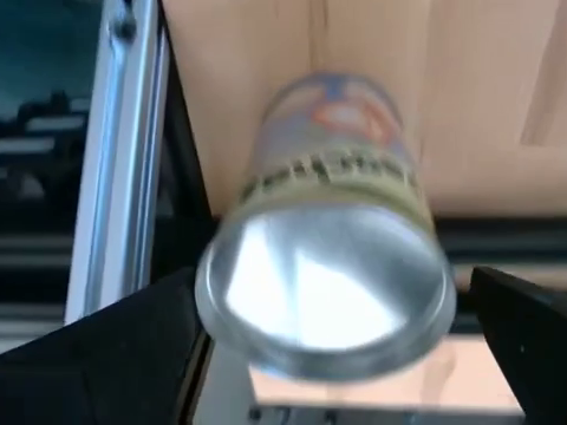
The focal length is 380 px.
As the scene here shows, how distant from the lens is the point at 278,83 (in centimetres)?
16.4

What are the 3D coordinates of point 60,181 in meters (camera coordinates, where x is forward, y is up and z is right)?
(0.222, 0.018, -0.125)

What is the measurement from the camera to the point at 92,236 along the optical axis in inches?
5.05

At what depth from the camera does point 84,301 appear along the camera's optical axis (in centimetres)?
12.3

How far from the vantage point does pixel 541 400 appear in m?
0.08

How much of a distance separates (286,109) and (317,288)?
73mm

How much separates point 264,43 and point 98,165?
7.9cm

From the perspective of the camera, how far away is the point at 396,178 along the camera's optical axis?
0.341 feet

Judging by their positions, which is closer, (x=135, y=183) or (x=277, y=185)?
(x=277, y=185)

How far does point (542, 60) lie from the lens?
14.4 centimetres

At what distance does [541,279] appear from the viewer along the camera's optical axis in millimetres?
187

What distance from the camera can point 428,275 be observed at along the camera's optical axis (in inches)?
3.80

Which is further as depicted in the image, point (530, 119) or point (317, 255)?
point (530, 119)

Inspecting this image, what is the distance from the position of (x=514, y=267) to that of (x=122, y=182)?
184 mm

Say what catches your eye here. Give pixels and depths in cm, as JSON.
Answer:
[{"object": "pale-wood worktop", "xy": [545, 108], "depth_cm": 15.4}, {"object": "silver-topped can", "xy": [326, 283], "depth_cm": 10.2}]

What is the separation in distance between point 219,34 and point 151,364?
0.13 metres

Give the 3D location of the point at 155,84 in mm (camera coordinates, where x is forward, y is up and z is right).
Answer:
(151, 50, -49)
